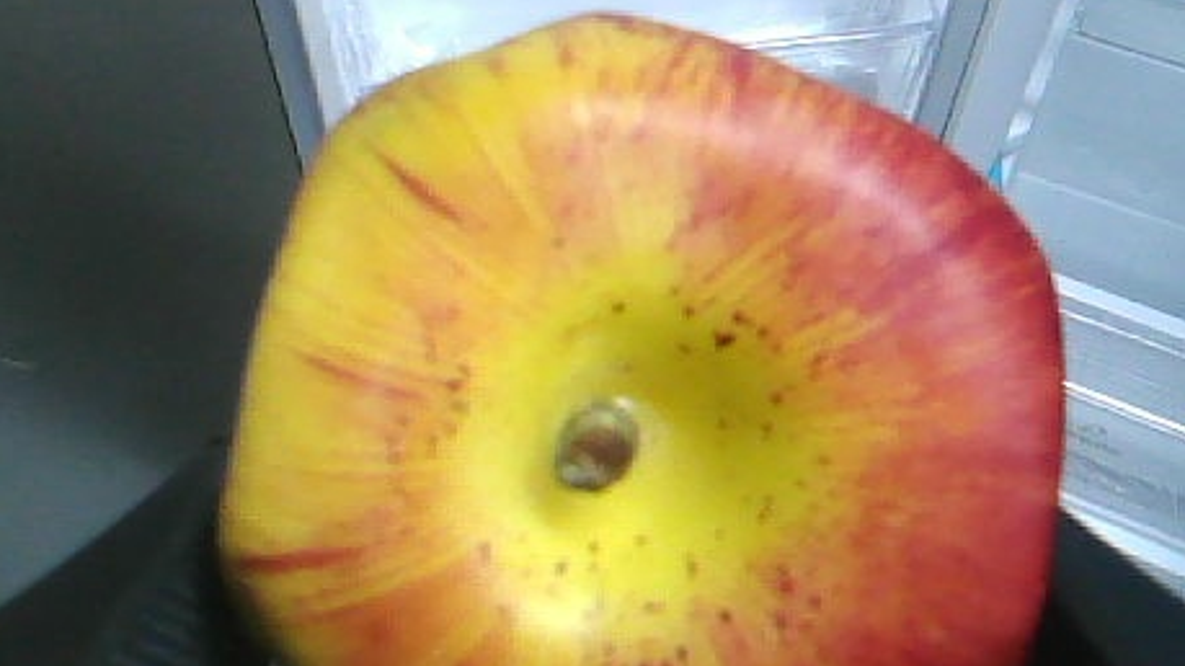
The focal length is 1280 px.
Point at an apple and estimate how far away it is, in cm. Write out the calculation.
Pixel: (638, 496)
Endpoints: (260, 328), (1044, 581)
Size in the image = sqrt((1044 - 260)^2 + (581 - 328)^2) = 824 px
Actual size ≈ 5.9 cm
Depth = focal length * actual size / size in the image = 1280 * 5.9 / 824 = 9.2 cm
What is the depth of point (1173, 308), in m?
1.23
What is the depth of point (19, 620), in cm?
8.5
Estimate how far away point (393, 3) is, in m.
0.58
